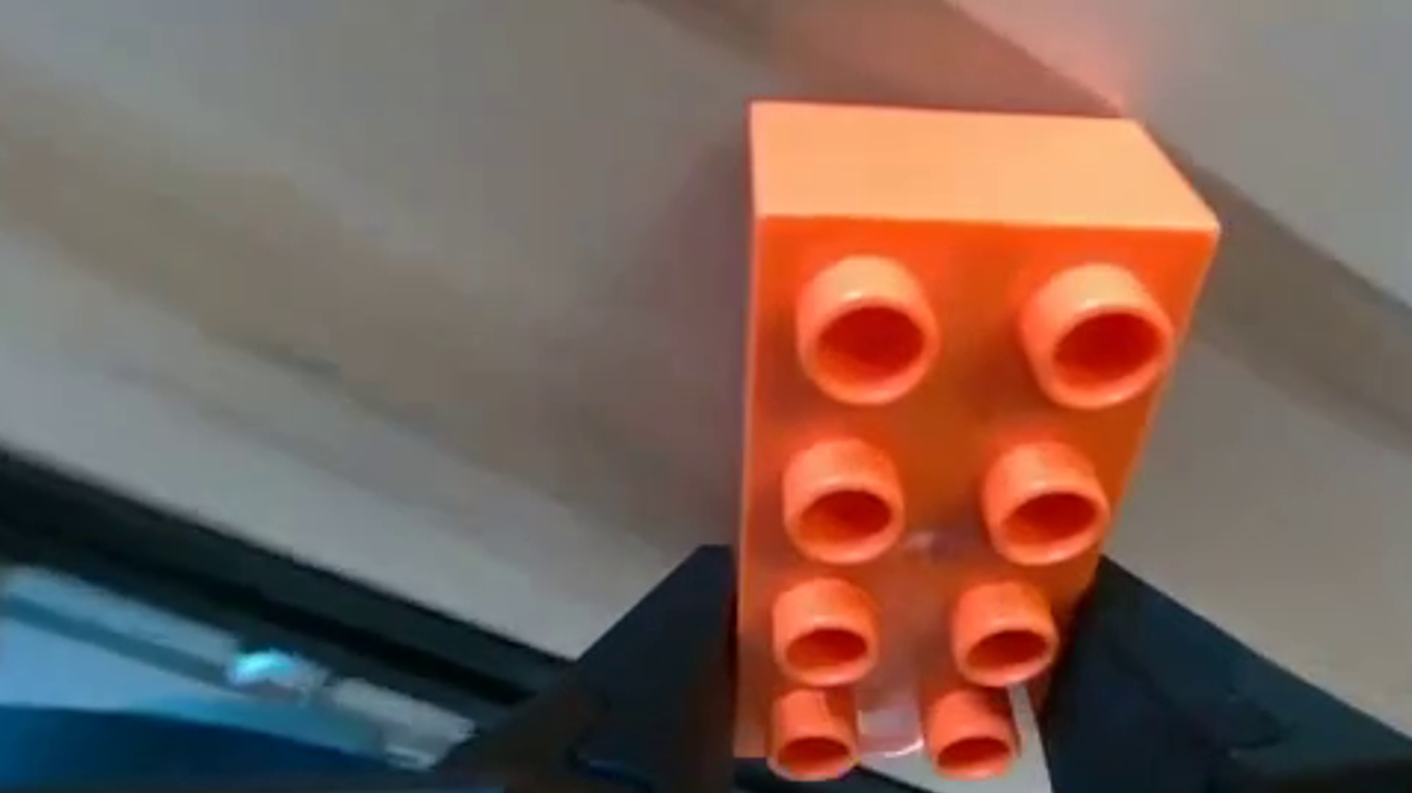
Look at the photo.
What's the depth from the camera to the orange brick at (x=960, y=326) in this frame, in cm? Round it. approximately 7 cm
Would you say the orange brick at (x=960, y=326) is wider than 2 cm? yes
